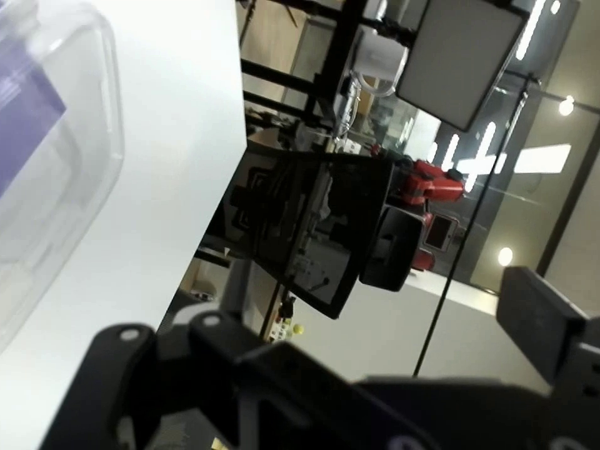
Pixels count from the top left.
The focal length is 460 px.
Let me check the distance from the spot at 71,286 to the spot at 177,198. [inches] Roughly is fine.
Around 7 inches.
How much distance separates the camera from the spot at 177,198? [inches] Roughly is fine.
Around 19 inches.
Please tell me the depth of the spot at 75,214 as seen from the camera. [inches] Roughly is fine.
Around 12 inches.
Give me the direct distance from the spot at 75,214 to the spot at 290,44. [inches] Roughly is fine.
Around 119 inches.
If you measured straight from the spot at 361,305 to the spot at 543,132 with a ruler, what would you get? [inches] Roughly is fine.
Around 89 inches.
